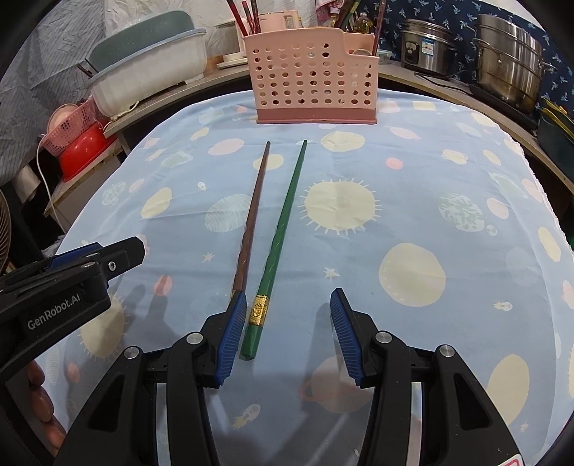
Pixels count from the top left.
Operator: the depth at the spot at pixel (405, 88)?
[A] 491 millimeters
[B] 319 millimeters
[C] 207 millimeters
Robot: [A] 491 millimeters
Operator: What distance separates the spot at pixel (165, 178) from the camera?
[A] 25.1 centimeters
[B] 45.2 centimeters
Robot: [A] 25.1 centimeters
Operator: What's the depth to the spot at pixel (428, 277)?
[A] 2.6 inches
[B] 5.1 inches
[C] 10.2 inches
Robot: [B] 5.1 inches
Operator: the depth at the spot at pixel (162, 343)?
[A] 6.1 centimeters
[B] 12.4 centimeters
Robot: [B] 12.4 centimeters
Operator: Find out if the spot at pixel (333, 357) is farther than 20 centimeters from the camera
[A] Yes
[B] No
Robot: [B] No
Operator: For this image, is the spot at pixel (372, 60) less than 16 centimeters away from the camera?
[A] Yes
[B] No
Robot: [B] No
